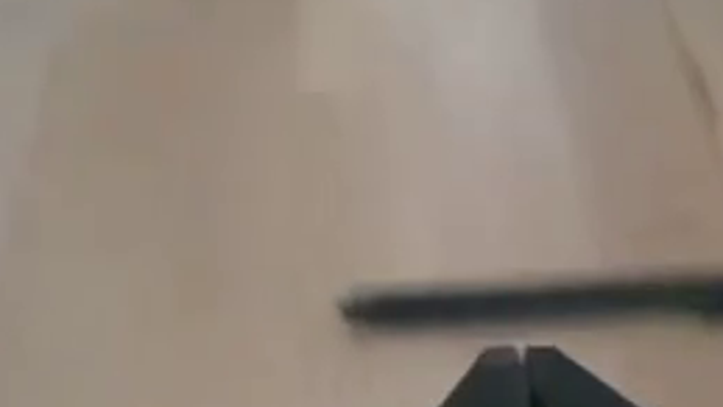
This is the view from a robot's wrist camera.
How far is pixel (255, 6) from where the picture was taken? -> approximately 14.2 in
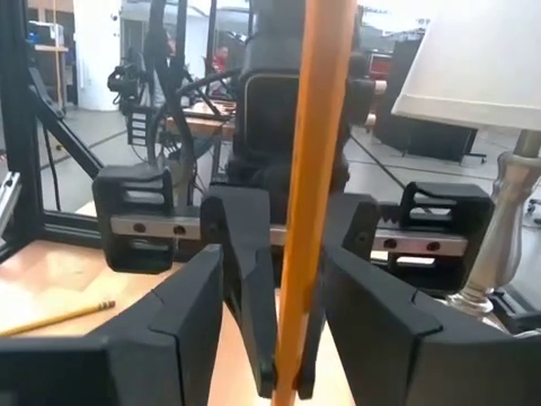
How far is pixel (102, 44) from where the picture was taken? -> approximately 163.8 in
